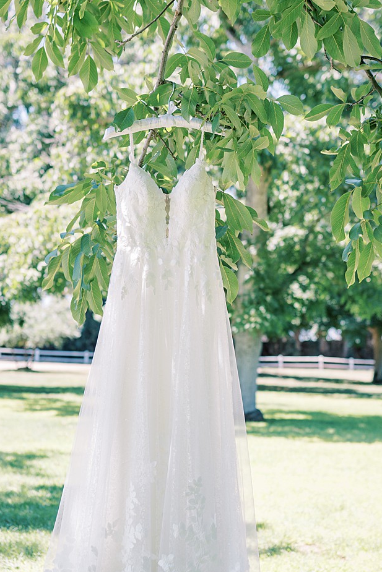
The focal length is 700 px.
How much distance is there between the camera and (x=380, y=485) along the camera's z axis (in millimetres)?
7984

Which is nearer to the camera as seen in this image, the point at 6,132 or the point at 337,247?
the point at 337,247

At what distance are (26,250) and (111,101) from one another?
274 centimetres

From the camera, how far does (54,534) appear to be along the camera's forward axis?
93.3 inches

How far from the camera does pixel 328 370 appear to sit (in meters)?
32.7

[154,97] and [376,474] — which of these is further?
[376,474]

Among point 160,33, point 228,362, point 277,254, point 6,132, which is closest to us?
point 228,362

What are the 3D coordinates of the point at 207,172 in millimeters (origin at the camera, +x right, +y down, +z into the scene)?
(57, -408, 2565)

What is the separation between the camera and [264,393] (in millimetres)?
20016

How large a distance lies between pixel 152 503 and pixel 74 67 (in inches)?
61.6

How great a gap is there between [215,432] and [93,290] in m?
0.87

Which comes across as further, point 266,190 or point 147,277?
point 266,190

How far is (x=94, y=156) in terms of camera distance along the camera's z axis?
11.1 metres

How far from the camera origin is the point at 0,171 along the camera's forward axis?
13.5 metres

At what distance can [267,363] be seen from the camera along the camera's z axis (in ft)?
108

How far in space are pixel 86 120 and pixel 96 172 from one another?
903 cm

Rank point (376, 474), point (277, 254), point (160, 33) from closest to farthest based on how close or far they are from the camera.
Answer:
point (160, 33), point (376, 474), point (277, 254)

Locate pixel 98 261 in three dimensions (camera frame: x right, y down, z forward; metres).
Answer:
(-0.37, -0.10, 2.80)

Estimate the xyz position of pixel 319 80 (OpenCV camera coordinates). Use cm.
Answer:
(219, -350, 1226)

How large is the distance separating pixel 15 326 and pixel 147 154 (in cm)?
1999

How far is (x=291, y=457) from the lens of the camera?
31.0ft

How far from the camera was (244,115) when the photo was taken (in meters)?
2.43

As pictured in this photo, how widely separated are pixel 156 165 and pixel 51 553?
1503mm
